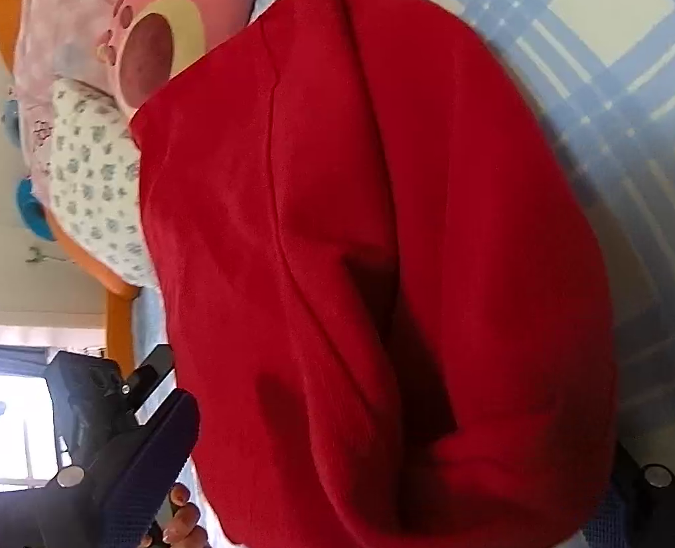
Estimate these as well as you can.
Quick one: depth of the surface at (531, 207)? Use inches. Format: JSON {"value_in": 3.4}
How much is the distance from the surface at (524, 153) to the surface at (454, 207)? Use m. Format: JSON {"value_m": 0.024}
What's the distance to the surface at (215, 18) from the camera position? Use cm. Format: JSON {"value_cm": 45.4}
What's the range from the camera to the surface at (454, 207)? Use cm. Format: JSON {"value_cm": 10.6}
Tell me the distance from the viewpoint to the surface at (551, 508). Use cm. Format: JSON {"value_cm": 6.8}
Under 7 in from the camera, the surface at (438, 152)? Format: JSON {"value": true}
